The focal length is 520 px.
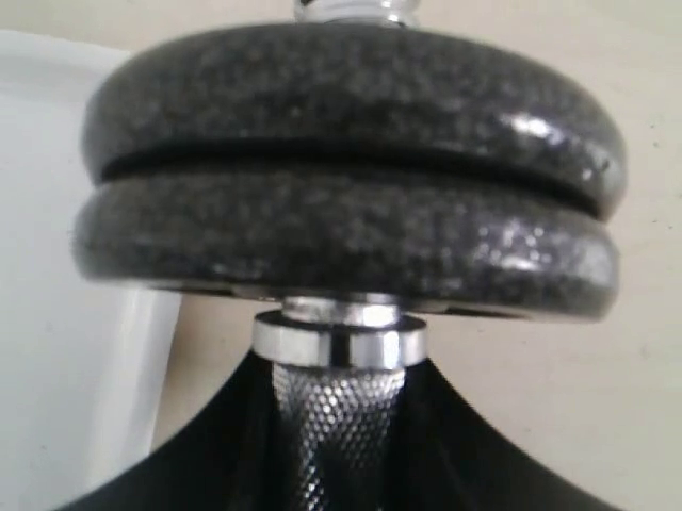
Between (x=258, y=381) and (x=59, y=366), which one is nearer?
(x=258, y=381)

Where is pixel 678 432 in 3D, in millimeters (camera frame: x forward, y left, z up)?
(142, -91, -54)

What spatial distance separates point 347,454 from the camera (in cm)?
7.8

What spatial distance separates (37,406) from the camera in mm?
154

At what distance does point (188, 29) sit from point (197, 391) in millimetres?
106

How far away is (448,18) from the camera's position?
15.0 centimetres

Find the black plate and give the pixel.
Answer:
(352, 95)

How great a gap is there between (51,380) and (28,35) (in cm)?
10.1

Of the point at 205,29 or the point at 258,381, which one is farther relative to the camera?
the point at 205,29

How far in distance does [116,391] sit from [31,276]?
4.2cm

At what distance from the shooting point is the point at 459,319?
14.7cm

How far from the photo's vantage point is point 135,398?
0.496ft

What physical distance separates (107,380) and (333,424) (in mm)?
101

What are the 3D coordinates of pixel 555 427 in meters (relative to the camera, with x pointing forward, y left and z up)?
(0.144, -0.059, -0.053)

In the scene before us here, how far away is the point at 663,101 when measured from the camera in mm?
145

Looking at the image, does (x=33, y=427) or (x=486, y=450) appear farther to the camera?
(x=33, y=427)

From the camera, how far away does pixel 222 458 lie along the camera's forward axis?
6.8 centimetres

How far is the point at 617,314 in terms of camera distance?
0.144m
